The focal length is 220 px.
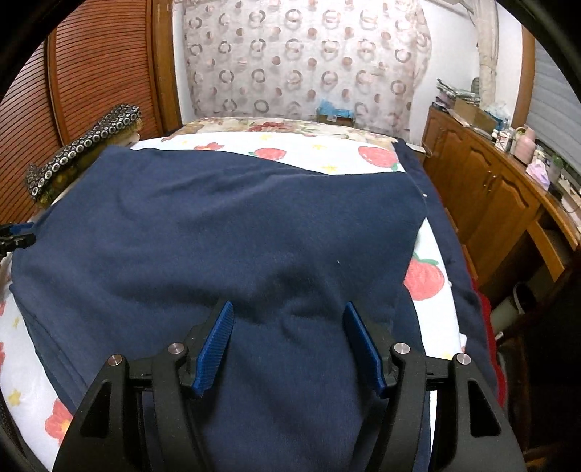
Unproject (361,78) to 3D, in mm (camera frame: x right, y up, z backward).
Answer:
(617, 1436, -1464)

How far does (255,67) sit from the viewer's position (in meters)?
1.56

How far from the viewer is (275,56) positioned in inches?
57.42

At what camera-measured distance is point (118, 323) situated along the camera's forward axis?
0.332ft

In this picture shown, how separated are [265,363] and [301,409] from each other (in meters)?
0.03

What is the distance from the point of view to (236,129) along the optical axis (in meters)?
1.18

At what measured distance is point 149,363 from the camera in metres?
0.06

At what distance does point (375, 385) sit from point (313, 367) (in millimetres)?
38

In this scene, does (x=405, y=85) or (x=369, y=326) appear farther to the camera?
(x=405, y=85)

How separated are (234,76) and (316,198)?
222.4 centimetres

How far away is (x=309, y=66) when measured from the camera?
1490mm

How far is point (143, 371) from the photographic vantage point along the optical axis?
59mm

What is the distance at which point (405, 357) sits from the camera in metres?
0.07

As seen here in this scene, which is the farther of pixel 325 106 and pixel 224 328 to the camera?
pixel 325 106

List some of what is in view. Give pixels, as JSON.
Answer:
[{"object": "wooden cabinet", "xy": [490, 189]}, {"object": "ring-patterned curtain", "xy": [309, 65]}]

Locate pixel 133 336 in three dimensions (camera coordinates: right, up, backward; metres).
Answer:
(-0.086, -0.049, -0.099)

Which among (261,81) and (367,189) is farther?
(261,81)

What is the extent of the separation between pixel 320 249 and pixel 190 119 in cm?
258.4
